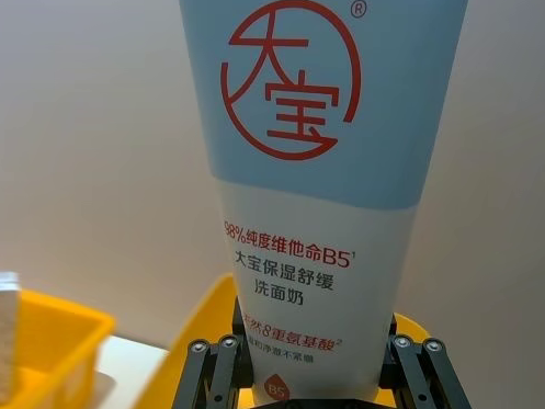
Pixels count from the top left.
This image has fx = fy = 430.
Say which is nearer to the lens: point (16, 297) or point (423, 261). Should be point (16, 297).
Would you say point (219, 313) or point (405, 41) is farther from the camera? Point (219, 313) is further.
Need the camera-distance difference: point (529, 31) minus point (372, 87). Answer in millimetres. That's about 284 mm.
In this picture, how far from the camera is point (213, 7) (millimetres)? Estimated at 93 mm.
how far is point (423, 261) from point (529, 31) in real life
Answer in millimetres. Roughly 230 mm in a straight line.
